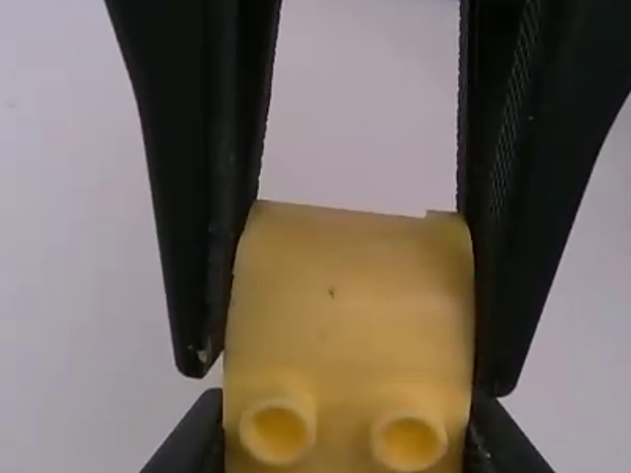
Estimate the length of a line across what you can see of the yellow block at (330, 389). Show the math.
Real size: about 3.1 cm
Endpoints: (223, 384), (471, 396)
Size in pixels = sqrt((471 - 223)^2 + (396 - 384)^2) = 248 px
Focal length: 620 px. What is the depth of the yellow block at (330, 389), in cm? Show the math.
Depth = focal length * real size / size in pixels = 620 * 3.1 / 248 = 7.8 cm
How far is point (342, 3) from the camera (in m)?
0.461
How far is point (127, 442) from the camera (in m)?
0.275
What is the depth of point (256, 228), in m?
0.083
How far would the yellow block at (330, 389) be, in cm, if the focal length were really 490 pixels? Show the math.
Depth = focal length * real size / size in pixels = 490 * 3.1 / 248 = 6.1 cm
